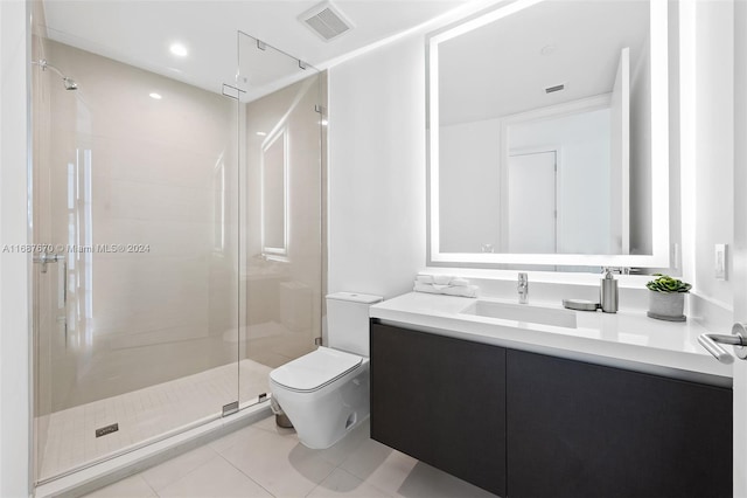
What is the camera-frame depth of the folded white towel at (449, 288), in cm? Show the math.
Opposite edges: (413, 288), (477, 291)
Real size across the view ≈ 35.0 cm
Size in the image = √((477 - 413)² + (291 - 288)²) = 64 px
Focal length ≈ 320 px
Depth = focal length · real size / size in the image = 320 · 35.0 / 64 = 175.0 cm
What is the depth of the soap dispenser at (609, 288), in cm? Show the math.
Opposite edges: (609, 268), (607, 313)
Real size across the view ≈ 18.6 cm
Size in the image = √((609 - 607)² + (313 - 268)²) = 45 px
Depth = focal length · real size / size in the image = 320 · 18.6 / 45 = 132.3 cm
